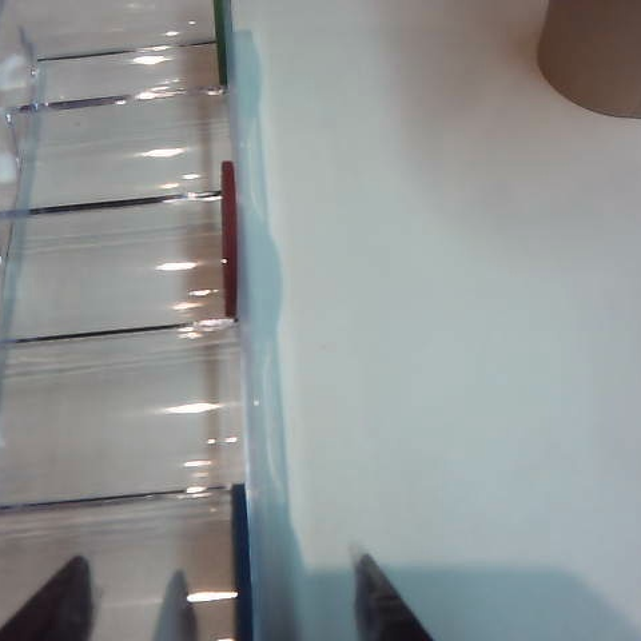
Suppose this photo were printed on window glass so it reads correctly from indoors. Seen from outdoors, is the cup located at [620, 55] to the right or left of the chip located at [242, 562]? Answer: left
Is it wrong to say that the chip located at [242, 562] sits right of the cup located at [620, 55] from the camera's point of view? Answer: yes
